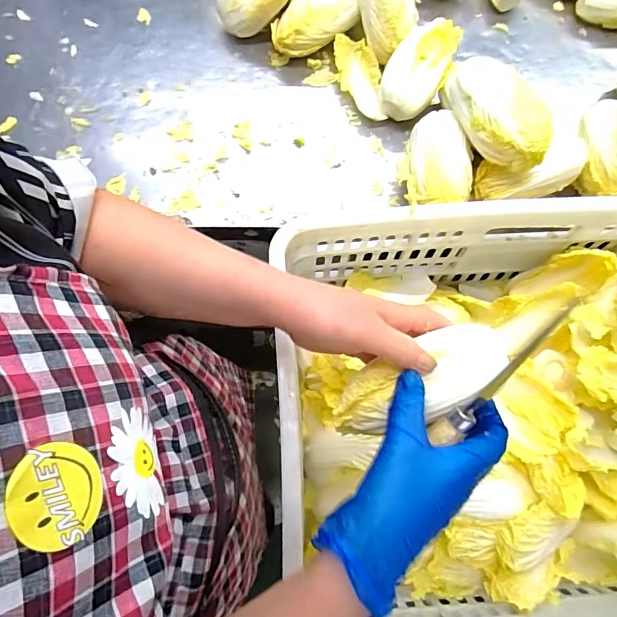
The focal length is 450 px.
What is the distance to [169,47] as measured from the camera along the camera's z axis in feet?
2.158

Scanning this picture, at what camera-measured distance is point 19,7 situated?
0.671m

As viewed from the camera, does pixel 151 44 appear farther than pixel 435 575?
Yes

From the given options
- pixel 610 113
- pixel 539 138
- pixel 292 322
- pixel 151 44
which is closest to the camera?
pixel 292 322

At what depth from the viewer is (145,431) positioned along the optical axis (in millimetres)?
232

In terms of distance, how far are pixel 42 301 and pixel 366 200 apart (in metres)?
0.453

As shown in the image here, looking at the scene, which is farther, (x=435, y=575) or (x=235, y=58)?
(x=235, y=58)

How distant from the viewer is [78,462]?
0.188 meters

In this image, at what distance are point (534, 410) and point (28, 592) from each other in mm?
522

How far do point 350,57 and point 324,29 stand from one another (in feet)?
0.171

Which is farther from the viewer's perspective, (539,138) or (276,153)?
(276,153)

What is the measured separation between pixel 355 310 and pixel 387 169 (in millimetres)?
349

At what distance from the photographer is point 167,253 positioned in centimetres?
33.8

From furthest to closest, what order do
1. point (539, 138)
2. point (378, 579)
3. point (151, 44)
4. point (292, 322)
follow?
point (151, 44)
point (539, 138)
point (292, 322)
point (378, 579)

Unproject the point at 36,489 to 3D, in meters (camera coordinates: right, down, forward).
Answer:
(-0.102, 0.068, 0.171)

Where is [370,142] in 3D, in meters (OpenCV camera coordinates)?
(0.085, -0.227, 0.623)

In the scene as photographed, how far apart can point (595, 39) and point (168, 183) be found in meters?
0.668

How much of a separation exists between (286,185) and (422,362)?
353mm

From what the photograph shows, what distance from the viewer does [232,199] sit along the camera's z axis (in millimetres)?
588

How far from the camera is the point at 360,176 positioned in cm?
61.0

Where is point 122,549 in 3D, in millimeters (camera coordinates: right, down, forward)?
(-81, 104, 196)

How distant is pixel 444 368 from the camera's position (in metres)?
0.334

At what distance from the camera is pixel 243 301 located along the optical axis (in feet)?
1.110
